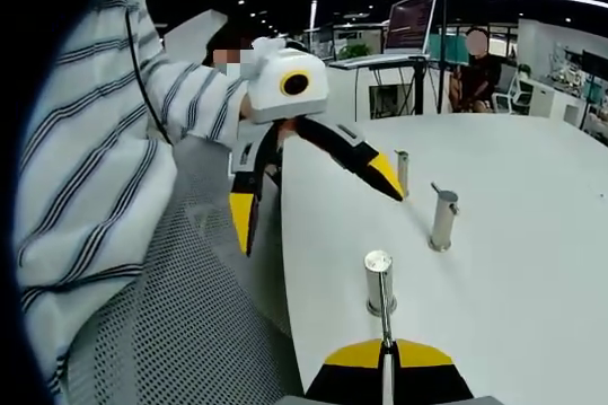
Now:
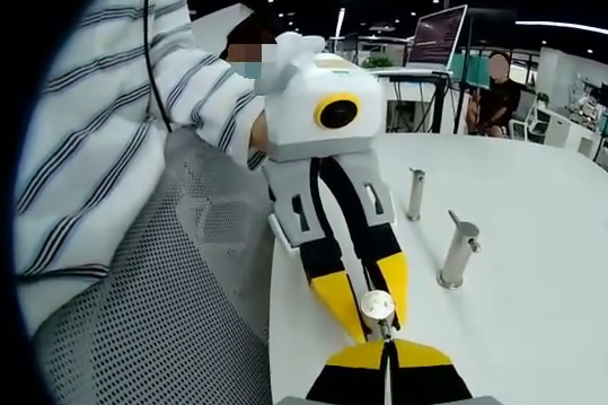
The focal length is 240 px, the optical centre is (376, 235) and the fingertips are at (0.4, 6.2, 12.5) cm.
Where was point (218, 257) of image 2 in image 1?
[232, 256]
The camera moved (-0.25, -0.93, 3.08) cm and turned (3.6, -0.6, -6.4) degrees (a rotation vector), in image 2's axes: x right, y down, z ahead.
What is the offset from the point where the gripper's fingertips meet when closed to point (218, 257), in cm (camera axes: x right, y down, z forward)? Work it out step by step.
In image 1: (232, 256)
Lens distortion: too large to triangulate
Depth by eye: about 20.3 cm
Right of the camera: about -16.0 cm
Down from the camera: about 2.2 cm
From the fingertips = (right, down, depth) - fingertips = (-16.0, 2.2, 20.3) - (0.4, 6.2, 12.5) = (-16.4, -4.0, 7.8) cm
Would the fingertips close on that exact spot? no
